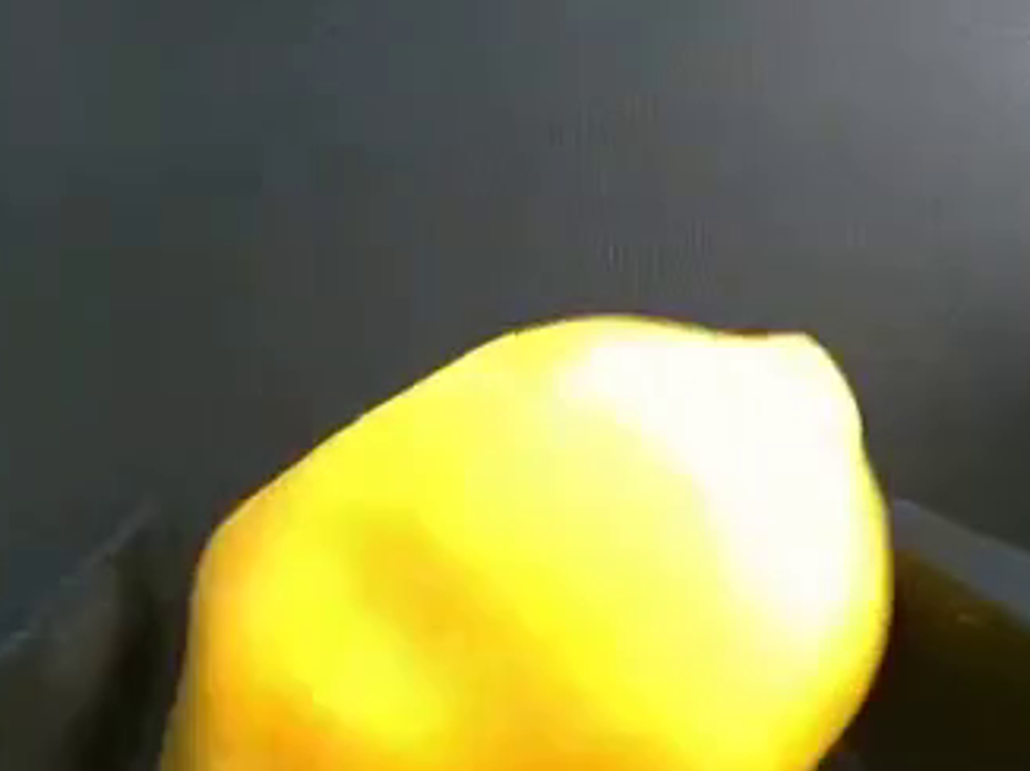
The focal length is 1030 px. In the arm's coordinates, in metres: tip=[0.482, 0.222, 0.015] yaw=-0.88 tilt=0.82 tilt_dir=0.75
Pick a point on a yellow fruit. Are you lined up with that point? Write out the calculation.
Yellow fruit: at (535, 617)
Spot straight below the gripper: (511, 537)
Offset right in the picture ≈ 0.001 m
Offset up in the picture ≈ -0.014 m
Picture right, in the arm's axes = (cos(yaw), sin(yaw)) = (cos(-0.88), sin(-0.88)) = (0.637, -0.771)
Picture up, in the arm's axes = (-sin(yaw), cos(yaw)) = (0.771, 0.637)
Move = offset right × picture right + offset up × picture up = 0.001 × (0.637, -0.771) + (-0.014) × (0.771, 0.637) = (-0.010, -0.010) m
Goal = tip + move = (0.482, 0.222) + (-0.010, -0.010) = (0.472, 0.212) m
Length of the move = √((-0.010)² + (-0.010)²) = 0.014 m
Lined up (within 0.02 m)? 0.014 < 0.02, so yes
